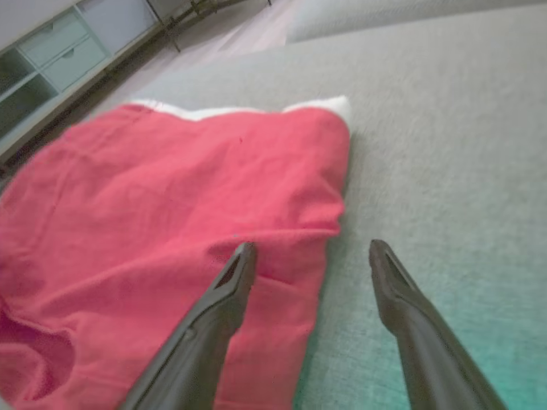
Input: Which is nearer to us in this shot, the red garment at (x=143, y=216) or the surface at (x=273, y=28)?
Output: the red garment at (x=143, y=216)
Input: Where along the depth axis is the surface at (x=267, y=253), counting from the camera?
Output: 108 millimetres
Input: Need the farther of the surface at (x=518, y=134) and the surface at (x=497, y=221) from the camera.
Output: the surface at (x=518, y=134)
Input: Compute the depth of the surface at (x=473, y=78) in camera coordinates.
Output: 168 millimetres
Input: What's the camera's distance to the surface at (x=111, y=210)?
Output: 136 millimetres
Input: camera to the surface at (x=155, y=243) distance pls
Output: 128 millimetres
